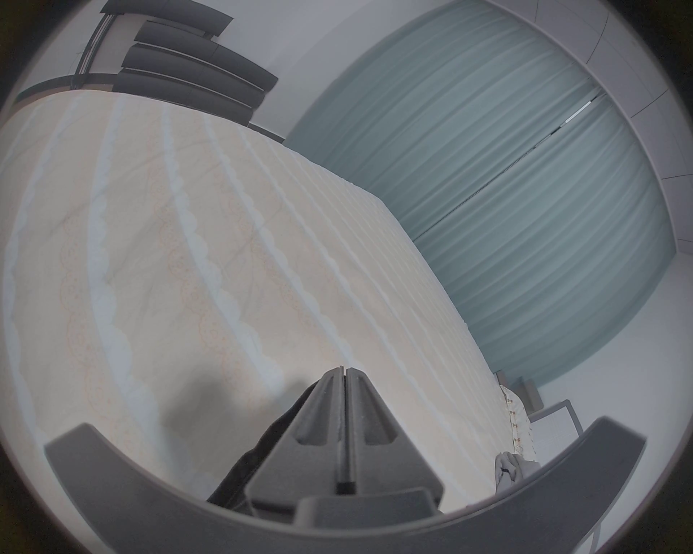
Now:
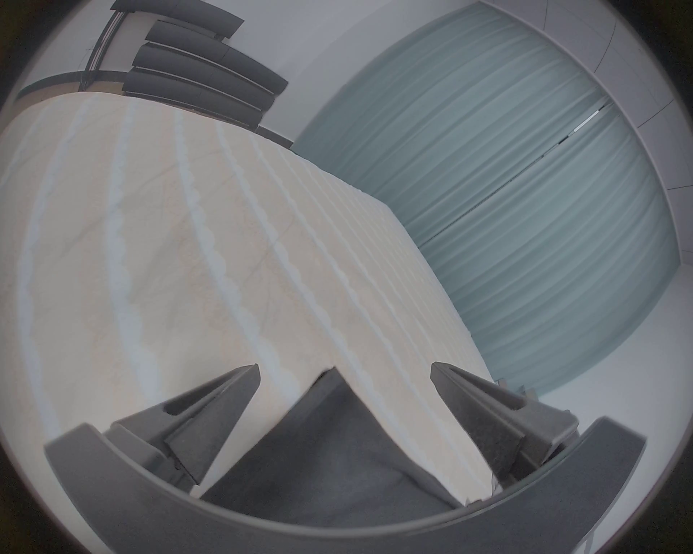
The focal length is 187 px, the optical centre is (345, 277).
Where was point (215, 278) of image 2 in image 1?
[195, 260]
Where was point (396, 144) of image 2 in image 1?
[389, 138]
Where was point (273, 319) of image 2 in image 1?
[256, 304]
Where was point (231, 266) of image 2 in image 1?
[212, 249]
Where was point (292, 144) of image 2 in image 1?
[284, 140]
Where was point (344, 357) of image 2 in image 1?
[334, 345]
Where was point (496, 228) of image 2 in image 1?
[491, 219]
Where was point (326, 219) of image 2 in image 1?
[315, 207]
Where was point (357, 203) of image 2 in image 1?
[348, 195]
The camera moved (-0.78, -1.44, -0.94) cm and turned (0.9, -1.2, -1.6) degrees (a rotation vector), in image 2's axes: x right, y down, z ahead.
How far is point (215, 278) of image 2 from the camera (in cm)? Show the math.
In image 1: (195, 260)
Lens distortion: too large to triangulate
Depth by eye: about 13.0 cm
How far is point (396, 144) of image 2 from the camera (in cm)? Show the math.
In image 1: (389, 138)
Lens distortion: too large to triangulate
Depth by eye: about 125.5 cm
